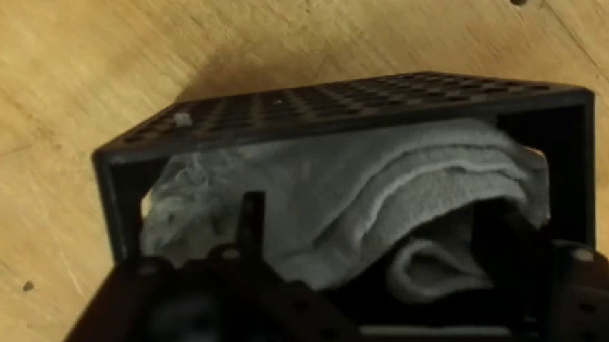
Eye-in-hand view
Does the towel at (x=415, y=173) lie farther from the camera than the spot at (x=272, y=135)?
yes
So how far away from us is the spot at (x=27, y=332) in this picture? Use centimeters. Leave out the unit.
28.0
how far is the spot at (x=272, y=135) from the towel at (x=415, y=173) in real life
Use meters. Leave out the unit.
0.049
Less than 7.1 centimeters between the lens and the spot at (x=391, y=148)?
no
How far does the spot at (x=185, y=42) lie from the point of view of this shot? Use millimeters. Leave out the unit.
250
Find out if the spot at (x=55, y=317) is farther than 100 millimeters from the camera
yes
